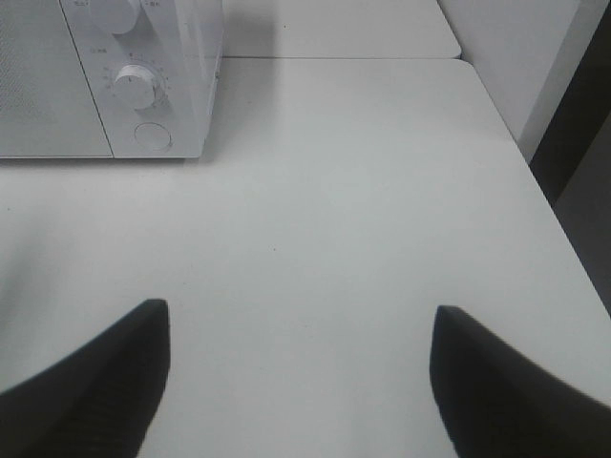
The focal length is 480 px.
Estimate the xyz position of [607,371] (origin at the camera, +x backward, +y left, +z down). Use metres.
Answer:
(-0.359, -0.225, 0.119)

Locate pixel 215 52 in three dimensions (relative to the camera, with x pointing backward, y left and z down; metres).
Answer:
(-0.600, 0.113, -0.200)

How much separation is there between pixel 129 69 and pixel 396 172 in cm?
28.1

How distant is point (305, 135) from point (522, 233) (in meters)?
0.255

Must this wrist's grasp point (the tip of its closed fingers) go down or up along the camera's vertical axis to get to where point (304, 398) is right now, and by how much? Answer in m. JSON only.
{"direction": "down", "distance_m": 0.101}

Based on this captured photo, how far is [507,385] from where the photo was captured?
0.086 m

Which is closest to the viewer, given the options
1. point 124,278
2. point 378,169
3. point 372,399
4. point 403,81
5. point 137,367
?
point 137,367

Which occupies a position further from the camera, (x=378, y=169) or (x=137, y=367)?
(x=378, y=169)

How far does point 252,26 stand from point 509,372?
73.3 centimetres

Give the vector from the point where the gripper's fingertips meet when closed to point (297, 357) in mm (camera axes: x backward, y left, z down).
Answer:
(-243, 7, 79)

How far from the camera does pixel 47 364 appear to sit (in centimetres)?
35.9

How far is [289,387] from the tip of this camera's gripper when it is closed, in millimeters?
246

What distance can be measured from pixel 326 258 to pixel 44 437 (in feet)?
1.224

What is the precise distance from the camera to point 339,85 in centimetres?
62.8

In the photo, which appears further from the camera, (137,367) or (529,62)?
(529,62)

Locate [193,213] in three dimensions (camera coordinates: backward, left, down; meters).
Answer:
(-0.471, 0.111, 0.001)

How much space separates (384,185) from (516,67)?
0.232m

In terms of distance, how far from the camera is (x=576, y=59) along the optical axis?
0.495 meters

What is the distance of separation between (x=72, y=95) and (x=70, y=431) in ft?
1.453

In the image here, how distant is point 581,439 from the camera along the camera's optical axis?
6.7 centimetres

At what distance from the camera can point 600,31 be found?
498 mm

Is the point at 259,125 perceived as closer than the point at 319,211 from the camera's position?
No

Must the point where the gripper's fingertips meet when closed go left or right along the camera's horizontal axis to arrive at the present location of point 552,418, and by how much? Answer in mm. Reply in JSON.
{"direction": "right", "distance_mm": 37}

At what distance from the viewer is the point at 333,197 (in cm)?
48.5

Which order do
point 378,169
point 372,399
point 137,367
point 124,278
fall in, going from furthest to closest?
point 378,169, point 124,278, point 372,399, point 137,367

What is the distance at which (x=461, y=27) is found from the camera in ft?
2.365

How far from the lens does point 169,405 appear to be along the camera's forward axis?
0.339 metres
